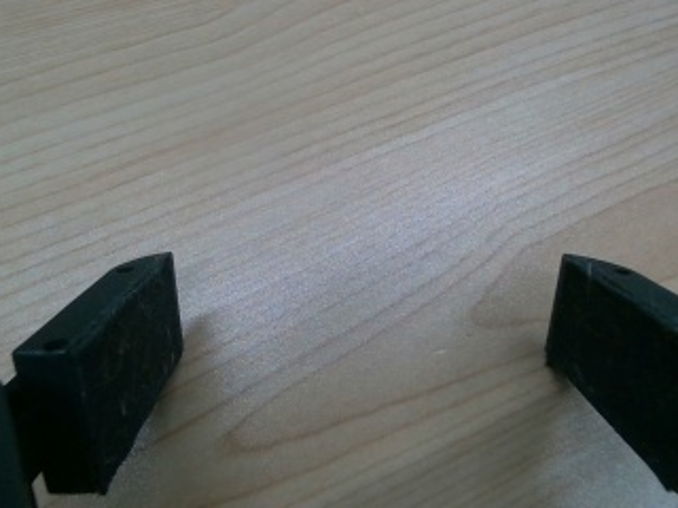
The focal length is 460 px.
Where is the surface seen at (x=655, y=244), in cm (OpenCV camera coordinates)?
(8.0, -0.2, 12.0)

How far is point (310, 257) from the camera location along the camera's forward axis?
0.377ft

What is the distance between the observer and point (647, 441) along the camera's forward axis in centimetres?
7.0

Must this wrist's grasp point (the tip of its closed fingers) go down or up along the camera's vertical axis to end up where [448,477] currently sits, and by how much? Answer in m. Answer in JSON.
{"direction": "down", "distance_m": 0.037}

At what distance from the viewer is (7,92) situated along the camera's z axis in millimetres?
137

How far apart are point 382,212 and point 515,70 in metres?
0.07

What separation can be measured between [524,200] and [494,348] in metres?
0.04

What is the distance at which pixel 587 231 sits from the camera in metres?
0.12

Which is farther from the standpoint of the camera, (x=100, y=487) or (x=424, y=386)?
(x=424, y=386)

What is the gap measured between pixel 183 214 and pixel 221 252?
0.052 ft

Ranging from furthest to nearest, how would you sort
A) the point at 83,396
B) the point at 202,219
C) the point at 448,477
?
1. the point at 202,219
2. the point at 448,477
3. the point at 83,396

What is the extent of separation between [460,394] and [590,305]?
0.03 m

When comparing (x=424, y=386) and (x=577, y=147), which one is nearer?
(x=424, y=386)

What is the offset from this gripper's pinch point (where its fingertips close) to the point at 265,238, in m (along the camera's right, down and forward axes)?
(-0.023, -0.012, 0.003)

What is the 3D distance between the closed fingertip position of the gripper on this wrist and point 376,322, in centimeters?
1.1

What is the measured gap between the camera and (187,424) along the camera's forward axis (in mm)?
95

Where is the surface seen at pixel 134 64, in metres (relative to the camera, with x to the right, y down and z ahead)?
(-0.066, -0.061, 0.144)

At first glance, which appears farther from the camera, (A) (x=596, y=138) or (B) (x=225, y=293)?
(A) (x=596, y=138)

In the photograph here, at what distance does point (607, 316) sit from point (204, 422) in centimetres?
7.9

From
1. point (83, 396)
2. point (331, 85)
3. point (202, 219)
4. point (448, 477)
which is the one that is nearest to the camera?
point (83, 396)

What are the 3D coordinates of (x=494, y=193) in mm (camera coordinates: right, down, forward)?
(42, -16, 125)

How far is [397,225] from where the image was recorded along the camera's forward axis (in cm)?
12.0

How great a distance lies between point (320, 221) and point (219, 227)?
1.04 inches

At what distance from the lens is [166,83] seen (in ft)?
0.46

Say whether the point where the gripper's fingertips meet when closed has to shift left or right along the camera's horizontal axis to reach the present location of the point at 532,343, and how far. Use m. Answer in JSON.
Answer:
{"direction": "right", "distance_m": 0.040}

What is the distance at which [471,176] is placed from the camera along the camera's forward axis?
128 millimetres

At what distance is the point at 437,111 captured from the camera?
139mm
